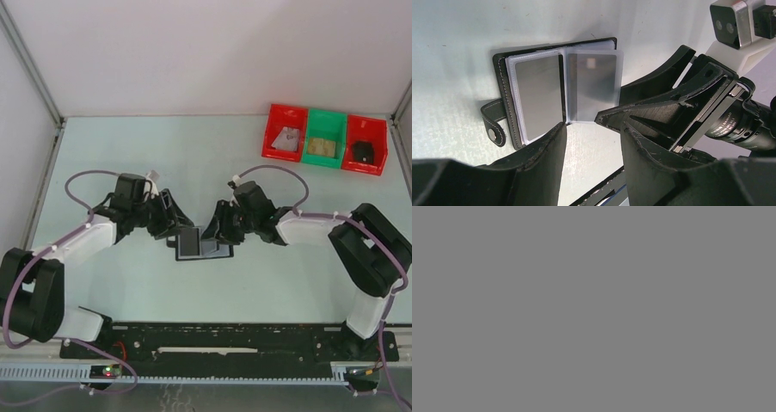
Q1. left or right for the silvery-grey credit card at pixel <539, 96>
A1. Left!

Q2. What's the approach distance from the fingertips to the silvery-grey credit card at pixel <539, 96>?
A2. Around 4.7 cm forward.

